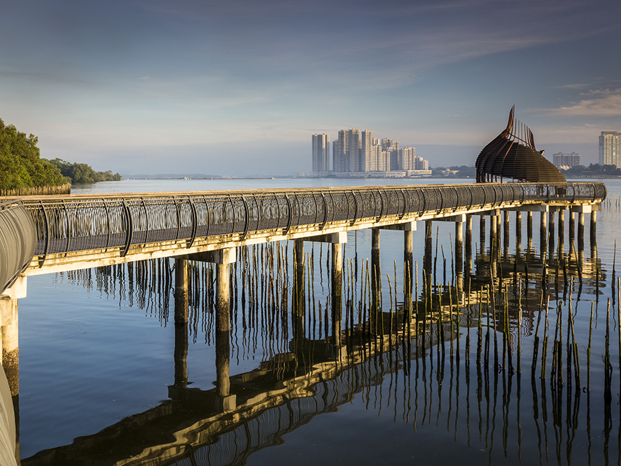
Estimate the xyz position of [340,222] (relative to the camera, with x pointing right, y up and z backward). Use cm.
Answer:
(131, 46, -2466)

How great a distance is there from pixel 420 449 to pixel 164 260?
21016 millimetres

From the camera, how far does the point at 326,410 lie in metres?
15.2

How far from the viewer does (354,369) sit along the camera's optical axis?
1830cm

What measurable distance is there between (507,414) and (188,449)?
319 inches

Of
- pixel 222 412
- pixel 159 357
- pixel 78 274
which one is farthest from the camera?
pixel 78 274

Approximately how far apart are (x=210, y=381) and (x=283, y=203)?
24.1 ft

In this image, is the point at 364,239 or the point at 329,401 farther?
the point at 364,239

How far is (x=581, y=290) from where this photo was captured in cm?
3005

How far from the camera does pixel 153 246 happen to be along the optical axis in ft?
55.9

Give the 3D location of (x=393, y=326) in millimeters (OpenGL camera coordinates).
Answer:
(3435, -3878, -23314)

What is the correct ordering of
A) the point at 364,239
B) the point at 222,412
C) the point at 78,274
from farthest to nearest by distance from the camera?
1. the point at 364,239
2. the point at 78,274
3. the point at 222,412

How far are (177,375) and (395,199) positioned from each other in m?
14.7

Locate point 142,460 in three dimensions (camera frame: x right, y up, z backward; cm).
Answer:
(-368, -497, -1237)

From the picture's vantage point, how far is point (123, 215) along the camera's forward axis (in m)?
16.8

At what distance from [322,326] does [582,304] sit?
12.9 metres

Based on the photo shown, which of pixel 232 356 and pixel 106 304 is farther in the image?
pixel 106 304

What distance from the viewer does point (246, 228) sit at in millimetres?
19473

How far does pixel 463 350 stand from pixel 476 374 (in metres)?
2.93

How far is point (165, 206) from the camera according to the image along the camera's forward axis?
18.0m

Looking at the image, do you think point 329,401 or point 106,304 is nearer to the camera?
point 329,401

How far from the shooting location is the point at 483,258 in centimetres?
4204

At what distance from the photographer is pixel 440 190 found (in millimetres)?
32342
